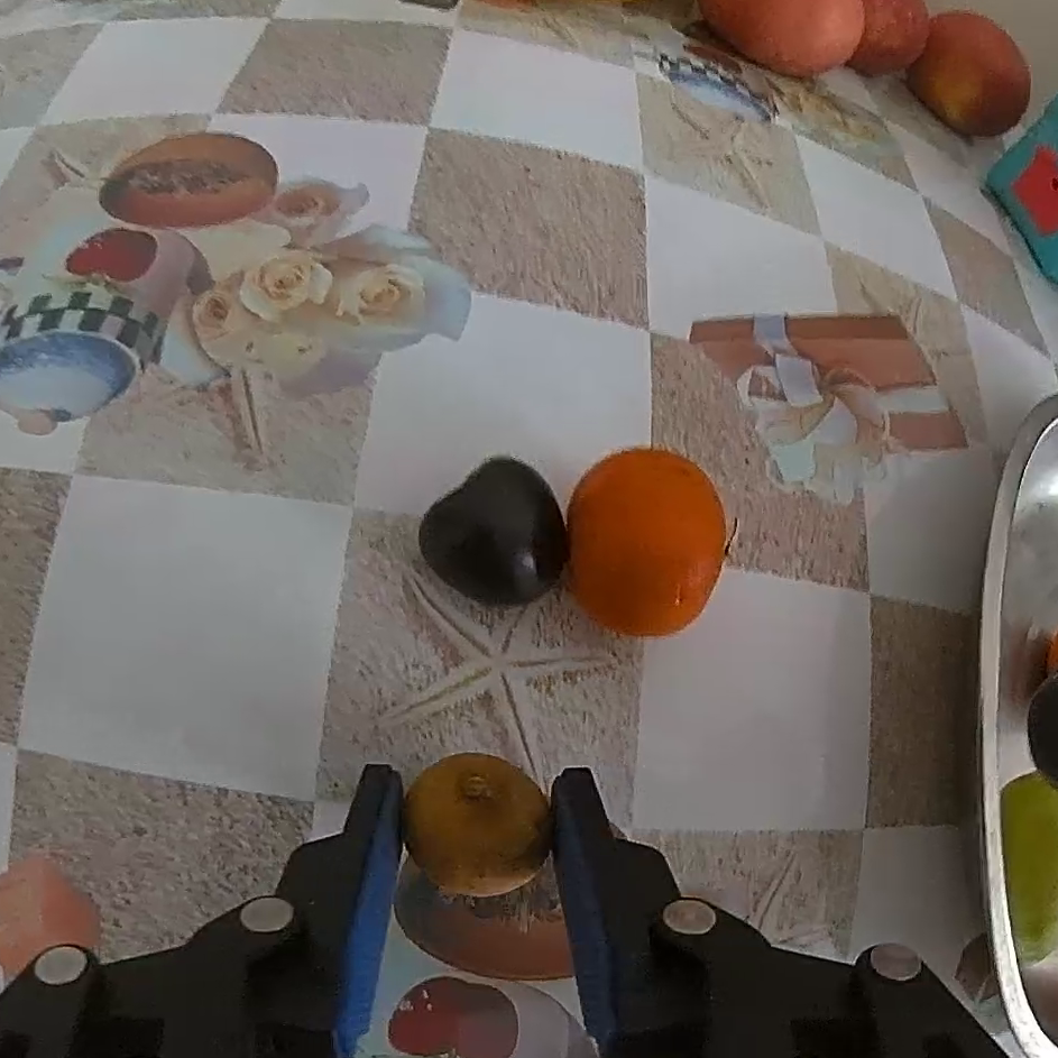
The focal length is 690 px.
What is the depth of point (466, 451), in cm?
14.9
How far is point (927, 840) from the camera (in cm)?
14.8
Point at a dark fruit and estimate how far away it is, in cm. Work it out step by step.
Position in the image: (497, 540)
Edges: (447, 584), (553, 494)
Size in pixels = √((553 - 447)² + (584 - 494)²) = 139 px
Actual size ≈ 2.6 cm
Distance = focal length × actual size / size in pixels = 690 × 2.6 / 139 = 12.9 cm
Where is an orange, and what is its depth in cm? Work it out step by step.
Position in the image: (646, 520)
Edges: (646, 448), (646, 635)
Size in pixels = 635 - 448 = 187 px
Actual size ≈ 3.5 cm
Distance = focal length × actual size / size in pixels = 690 × 3.5 / 187 = 12.9 cm
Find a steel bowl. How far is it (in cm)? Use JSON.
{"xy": [1051, 570], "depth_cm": 17.6}
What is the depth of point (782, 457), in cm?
16.3
